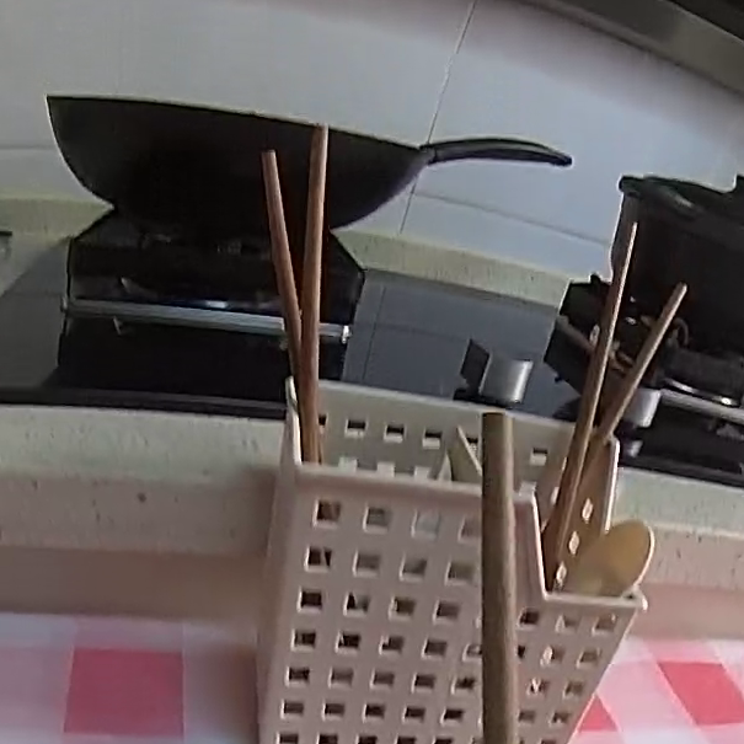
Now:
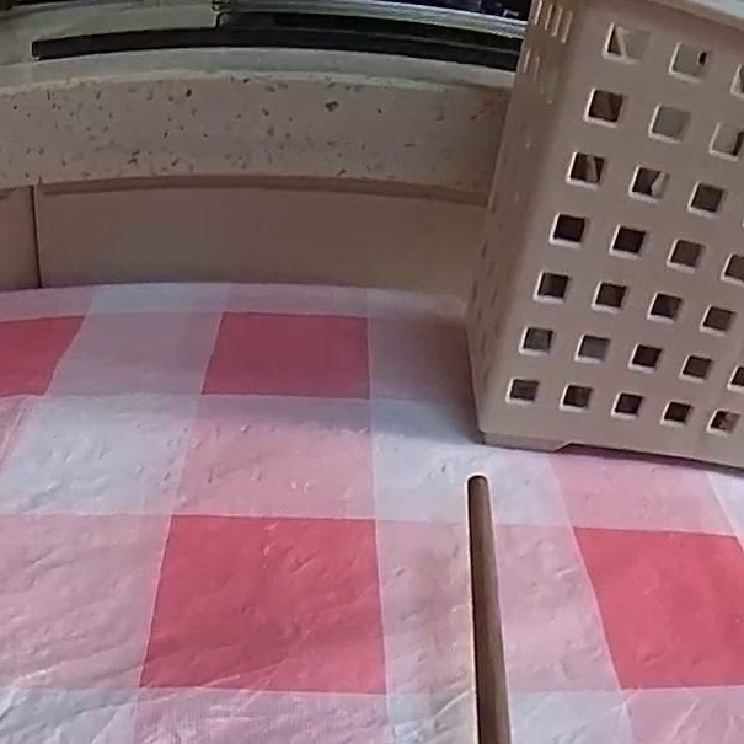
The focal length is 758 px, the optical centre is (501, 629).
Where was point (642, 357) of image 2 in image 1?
[371, 711]
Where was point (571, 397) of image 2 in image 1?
[323, 741]
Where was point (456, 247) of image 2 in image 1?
[249, 588]
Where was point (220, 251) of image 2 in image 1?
[69, 592]
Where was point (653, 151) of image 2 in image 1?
[357, 583]
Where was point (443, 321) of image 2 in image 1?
[239, 650]
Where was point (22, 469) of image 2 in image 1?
out of view
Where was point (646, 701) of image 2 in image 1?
out of view
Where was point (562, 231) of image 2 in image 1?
[301, 637]
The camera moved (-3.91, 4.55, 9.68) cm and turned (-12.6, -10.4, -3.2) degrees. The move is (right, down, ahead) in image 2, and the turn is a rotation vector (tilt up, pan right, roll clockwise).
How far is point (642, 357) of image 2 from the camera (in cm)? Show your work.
In image 1: (371, 711)
Lens distortion: too large to triangulate
Estimated depth ≈ 21.6 cm
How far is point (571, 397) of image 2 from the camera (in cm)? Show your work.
In image 1: (323, 741)
Lens distortion: too large to triangulate
Estimated depth ≈ 22.6 cm
